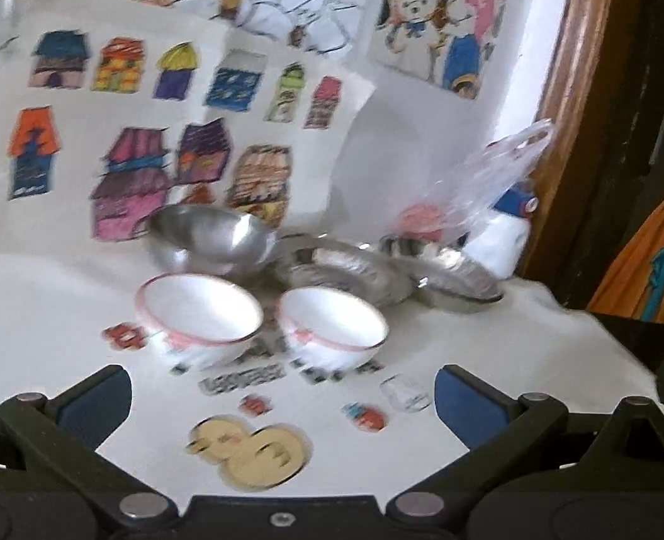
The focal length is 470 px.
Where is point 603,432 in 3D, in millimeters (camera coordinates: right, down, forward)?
(54, 32, 78)

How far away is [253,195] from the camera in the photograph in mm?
512

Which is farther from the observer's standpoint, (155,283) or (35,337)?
(155,283)

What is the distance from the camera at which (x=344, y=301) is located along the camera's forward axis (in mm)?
409

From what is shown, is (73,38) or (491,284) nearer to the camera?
(73,38)

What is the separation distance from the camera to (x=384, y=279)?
51.9 centimetres

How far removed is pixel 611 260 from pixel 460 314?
2.063ft

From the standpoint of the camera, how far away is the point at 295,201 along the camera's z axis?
55.3 centimetres

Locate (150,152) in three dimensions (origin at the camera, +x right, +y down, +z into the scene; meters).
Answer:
(-0.169, -0.111, 0.409)

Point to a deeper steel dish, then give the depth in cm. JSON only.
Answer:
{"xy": [448, 273], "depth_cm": 61.1}

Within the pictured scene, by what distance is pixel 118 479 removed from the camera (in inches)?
2.47

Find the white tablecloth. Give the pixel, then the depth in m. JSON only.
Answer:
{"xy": [26, 326], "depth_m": 0.286}

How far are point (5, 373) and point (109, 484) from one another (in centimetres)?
25.1

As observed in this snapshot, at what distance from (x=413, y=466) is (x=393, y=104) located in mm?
450

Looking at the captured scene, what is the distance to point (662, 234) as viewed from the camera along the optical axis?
37.52 inches

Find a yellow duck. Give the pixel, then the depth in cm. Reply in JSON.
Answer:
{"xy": [253, 455], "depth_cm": 26.6}

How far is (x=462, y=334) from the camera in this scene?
0.50 meters

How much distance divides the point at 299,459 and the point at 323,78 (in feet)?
1.30

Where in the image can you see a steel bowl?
(209, 241)

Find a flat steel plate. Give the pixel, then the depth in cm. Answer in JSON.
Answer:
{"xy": [344, 266], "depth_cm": 54.5}

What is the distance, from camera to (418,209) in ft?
2.21
